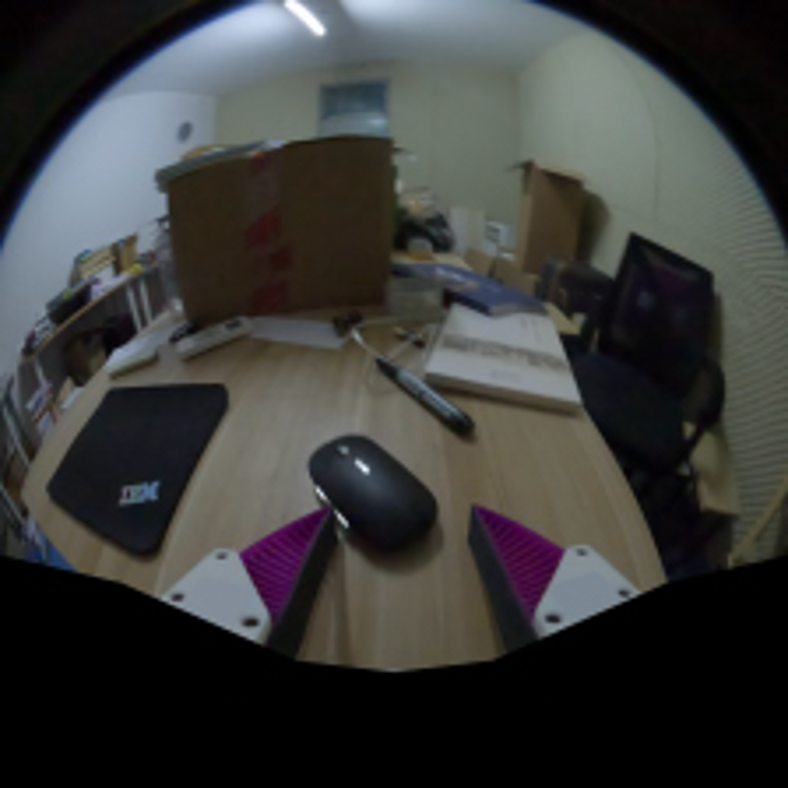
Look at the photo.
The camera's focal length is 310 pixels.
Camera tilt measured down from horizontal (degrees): 36
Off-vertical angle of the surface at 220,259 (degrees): 1
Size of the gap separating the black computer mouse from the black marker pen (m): 0.078
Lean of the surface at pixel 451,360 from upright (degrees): 88
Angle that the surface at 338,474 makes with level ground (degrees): 23
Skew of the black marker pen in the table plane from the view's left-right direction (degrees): 55
